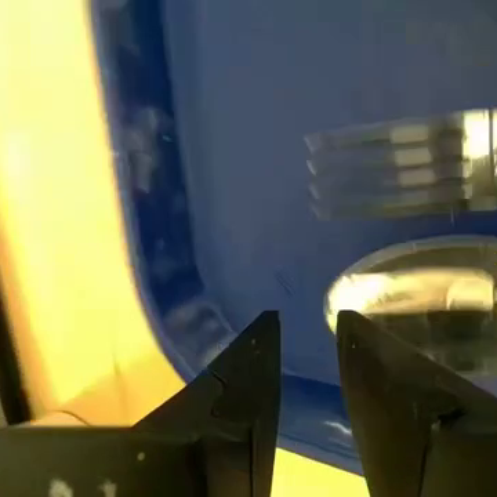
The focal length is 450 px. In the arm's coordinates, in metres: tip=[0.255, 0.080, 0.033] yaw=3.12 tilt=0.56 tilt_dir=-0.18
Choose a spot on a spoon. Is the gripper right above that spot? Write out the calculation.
Spoon: pixel (454, 298)
Going straight down, the gripper lands at: (355, 301)
Error right in the image ≈ 0.026 m
Error up in the image ≈ 0.005 m
Image right, in the arm's axes = (cos(yaw), sin(yaw)) = (cos(3.12), sin(3.12)) = (-1.000, 0.022)
Image up, in the arm's axes = (-sin(yaw), cos(yaw)) = (-0.022, -1.000)
Move = error right · image right + error up · image up = 0.026 · (-1.000, 0.022) + 0.005 · (-0.022, -1.000) = (-0.026, -0.004) m
New position = tip + move = (0.255, 0.080) + (-0.026, -0.004) = (0.229, 0.076) m
Length of the move = √((-0.026)² + (-0.004)²) = 0.026 m
Lined up (within 0.02 m)? 0.026 ≥ 0.02, so no
